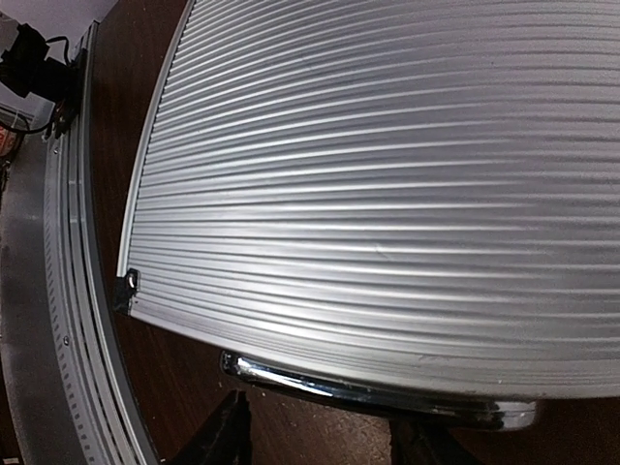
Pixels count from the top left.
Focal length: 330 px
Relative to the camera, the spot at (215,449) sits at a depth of 6.0 cm.
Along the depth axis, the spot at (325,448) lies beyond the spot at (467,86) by 6.3 cm.
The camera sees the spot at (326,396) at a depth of 7.2 cm.
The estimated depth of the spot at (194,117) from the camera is 11.2 cm.
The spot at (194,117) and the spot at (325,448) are 15.2 cm apart.
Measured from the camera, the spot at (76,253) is 27.4 cm away.
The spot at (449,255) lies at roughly 6.4 cm from the camera.
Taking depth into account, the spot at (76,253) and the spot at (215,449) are 30.8 cm apart.
